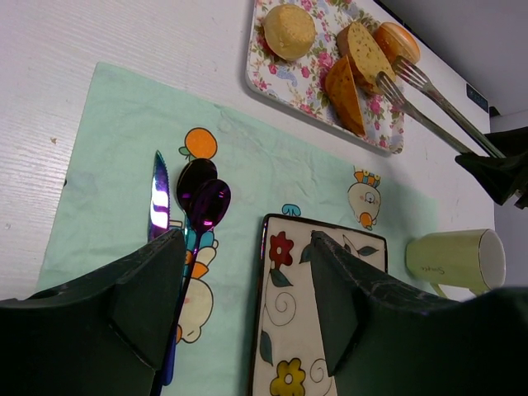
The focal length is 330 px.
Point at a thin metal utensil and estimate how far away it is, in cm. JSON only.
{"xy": [391, 91], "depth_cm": 45.8}
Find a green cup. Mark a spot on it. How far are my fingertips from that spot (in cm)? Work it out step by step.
Where the fingertips would meet: pixel (246, 237), depth ≈ 14.9 cm
Green cup: pixel (463, 259), depth ≈ 42.4 cm
Forward = object depth - fingertip depth = 42.4 - 14.9 = 27.5 cm
Right of the fingertips ≈ 27.7 cm
Down from the fingertips ≈ 6.0 cm
Total distance = sqrt(forward^2 + right^2 + down^2) = sqrt(27.5^2 + 27.7^2 + 6.0^2) = 39.5 cm
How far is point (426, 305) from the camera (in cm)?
6.4
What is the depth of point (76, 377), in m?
0.07
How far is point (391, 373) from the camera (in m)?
0.06
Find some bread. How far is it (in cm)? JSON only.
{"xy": [356, 44], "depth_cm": 45.7}
